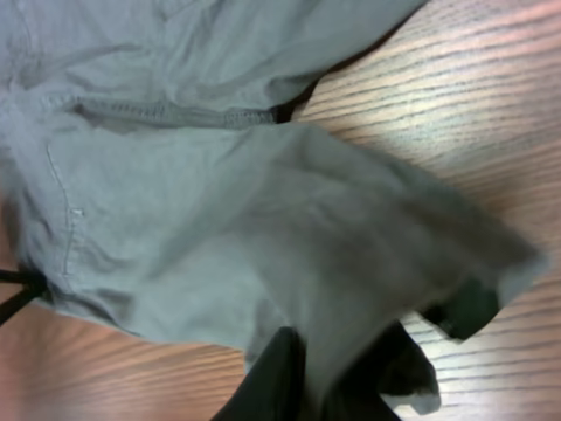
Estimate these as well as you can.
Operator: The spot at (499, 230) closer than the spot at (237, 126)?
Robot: yep
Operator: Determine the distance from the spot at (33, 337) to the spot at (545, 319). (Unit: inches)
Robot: 20.0 inches
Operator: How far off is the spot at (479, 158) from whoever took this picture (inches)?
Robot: 8.9 inches
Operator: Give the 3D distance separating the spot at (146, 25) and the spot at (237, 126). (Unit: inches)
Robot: 4.3 inches
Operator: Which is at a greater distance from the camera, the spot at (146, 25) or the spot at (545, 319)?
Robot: the spot at (146, 25)
